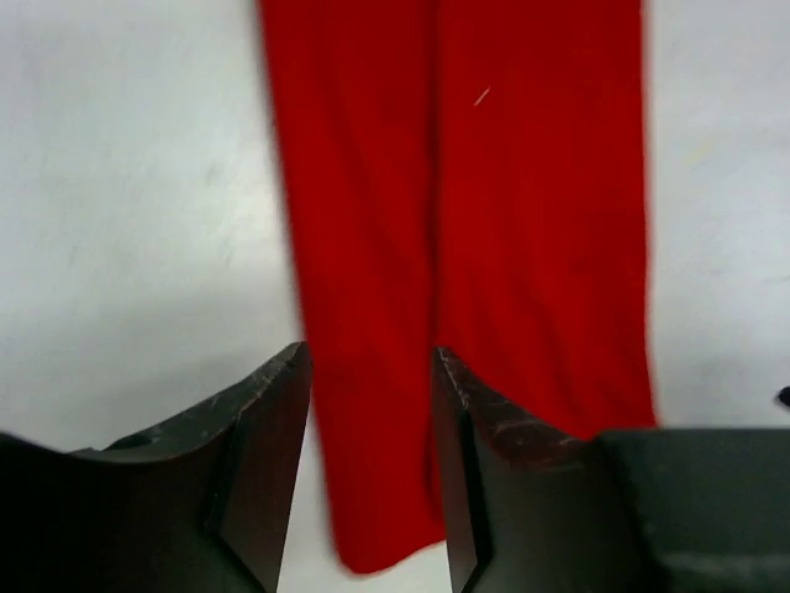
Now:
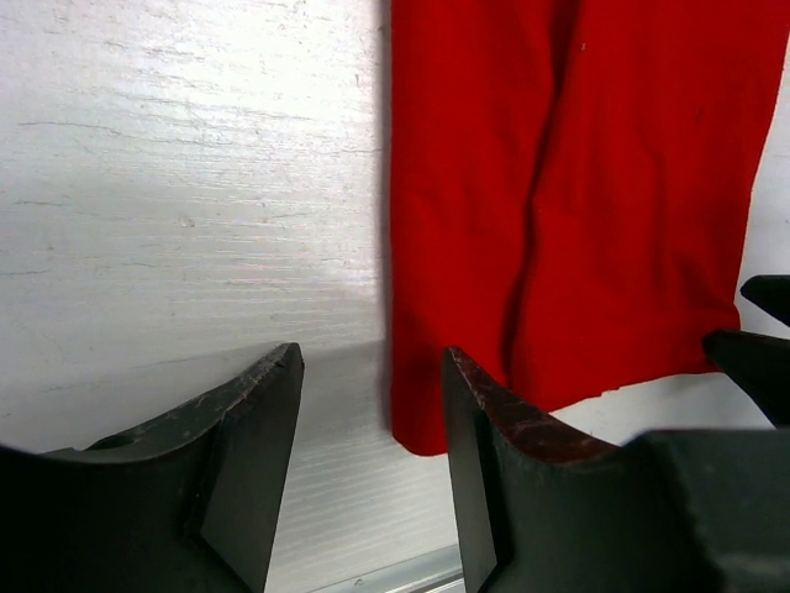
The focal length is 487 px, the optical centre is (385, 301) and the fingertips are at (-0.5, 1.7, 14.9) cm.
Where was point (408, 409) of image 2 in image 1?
[351, 528]
